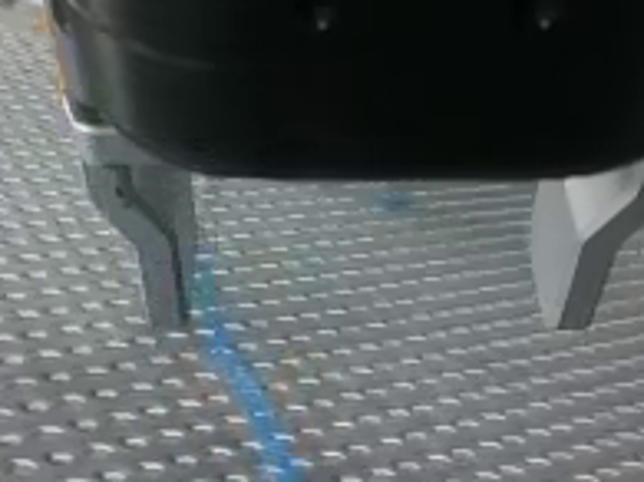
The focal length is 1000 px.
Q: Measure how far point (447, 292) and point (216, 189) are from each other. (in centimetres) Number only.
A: 14.3
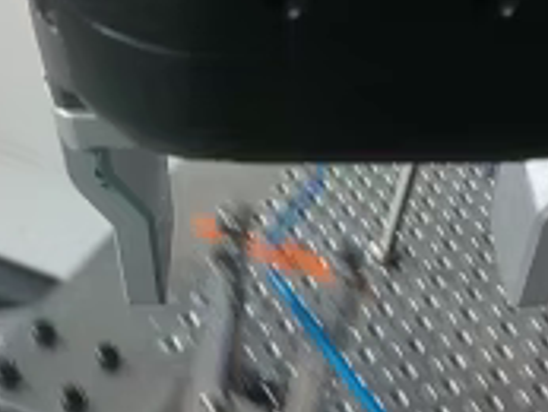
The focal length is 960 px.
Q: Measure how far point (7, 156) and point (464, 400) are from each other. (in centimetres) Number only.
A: 153.5
